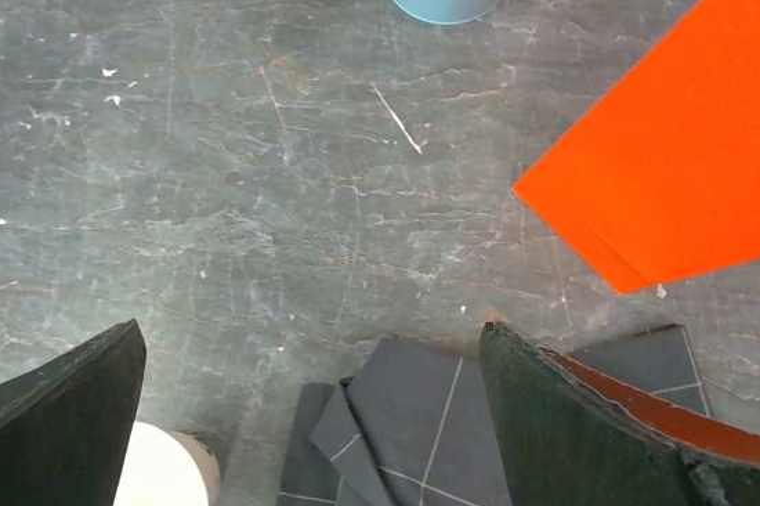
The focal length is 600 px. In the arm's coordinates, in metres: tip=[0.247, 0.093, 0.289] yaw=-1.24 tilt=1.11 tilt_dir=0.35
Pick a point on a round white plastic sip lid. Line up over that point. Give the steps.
Round white plastic sip lid: at (170, 479)
Going straight down, the gripper lands at: (326, 379)
Error right in the picture ≈ -0.077 m
Error up in the picture ≈ -0.054 m
Picture right, in the arm's axes = (cos(yaw), sin(yaw)) = (cos(-1.24), sin(-1.24)) = (0.325, -0.946)
Picture up, in the arm's axes = (-sin(yaw), cos(yaw)) = (0.946, 0.325)
Move = error right × picture right + error up × picture up = -0.077 × (0.325, -0.946) + (-0.054) × (0.946, 0.325) = (-0.076, 0.055) m
Goal = tip + move = (0.247, 0.093) + (-0.076, 0.055) = (0.171, 0.148) m
Distance to move = √((-0.076)² + 0.055²) = 0.094 m
Lined up before moving (within 0.02 m)? 0.094 ≥ 0.02, so no
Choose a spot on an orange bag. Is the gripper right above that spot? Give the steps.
Orange bag: at (727, 162)
Going straight down, the gripper lands at: (326, 379)
Error right in the picture ≈ 0.183 m
Error up in the picture ≈ 0.089 m
Picture right, in the arm's axes = (cos(yaw), sin(yaw)) = (cos(-1.24), sin(-1.24)) = (0.325, -0.946)
Picture up, in the arm's axes = (-sin(yaw), cos(yaw)) = (0.946, 0.325)
Move = error right × picture right + error up × picture up = 0.183 × (0.325, -0.946) + 0.089 × (0.946, 0.325) = (0.144, -0.144) m
Goal = tip + move = (0.247, 0.093) + (0.144, -0.144) = (0.391, -0.051) m
Distance to move = √(0.144² + (-0.144)²) = 0.204 m
Lined up (within 0.02 m)? 0.204 ≥ 0.02, so no
